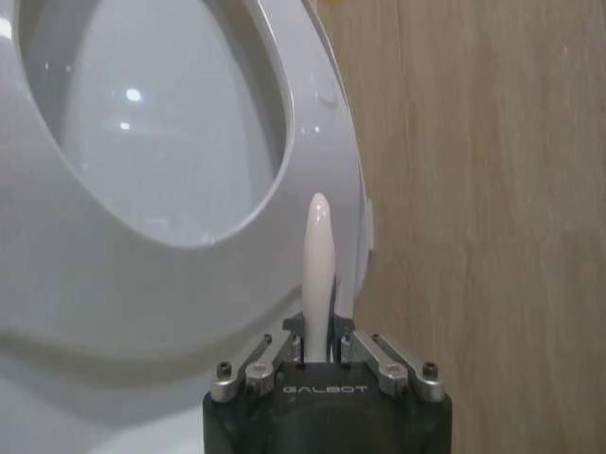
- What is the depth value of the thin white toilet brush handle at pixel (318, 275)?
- 18.1 centimetres
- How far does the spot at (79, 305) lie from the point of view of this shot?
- 19.1 centimetres
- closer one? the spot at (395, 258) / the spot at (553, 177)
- the spot at (553, 177)
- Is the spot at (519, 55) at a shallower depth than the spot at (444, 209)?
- yes
